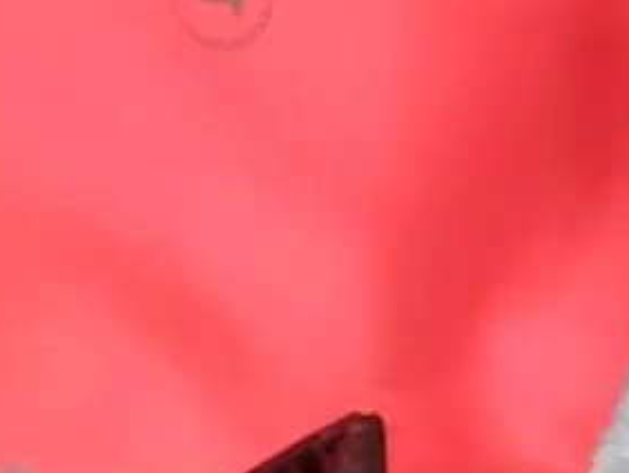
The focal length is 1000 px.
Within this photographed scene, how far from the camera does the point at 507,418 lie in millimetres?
157

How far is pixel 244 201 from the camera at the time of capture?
0.148 meters

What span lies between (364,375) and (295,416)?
0.50 inches

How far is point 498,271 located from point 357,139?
2.8cm

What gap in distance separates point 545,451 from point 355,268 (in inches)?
1.80

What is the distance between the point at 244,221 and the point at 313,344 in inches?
0.86

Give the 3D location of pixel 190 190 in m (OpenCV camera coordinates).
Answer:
(-0.017, -0.006, 0.148)

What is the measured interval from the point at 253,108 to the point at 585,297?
5.6cm

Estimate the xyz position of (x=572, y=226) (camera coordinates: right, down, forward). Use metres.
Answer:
(0.037, -0.002, 0.141)

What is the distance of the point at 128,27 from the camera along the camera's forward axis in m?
0.140

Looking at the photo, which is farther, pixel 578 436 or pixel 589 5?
pixel 578 436

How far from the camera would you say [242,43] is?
138 mm

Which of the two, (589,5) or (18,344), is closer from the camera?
(589,5)

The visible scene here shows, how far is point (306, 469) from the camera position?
0.121 metres

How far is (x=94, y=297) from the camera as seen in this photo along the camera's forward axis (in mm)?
157

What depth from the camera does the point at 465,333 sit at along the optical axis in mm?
151

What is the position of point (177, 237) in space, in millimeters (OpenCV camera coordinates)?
(-20, 0, 150)

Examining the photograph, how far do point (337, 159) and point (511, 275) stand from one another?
3.1 centimetres

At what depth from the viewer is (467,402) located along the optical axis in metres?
0.156

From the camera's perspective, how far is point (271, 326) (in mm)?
155
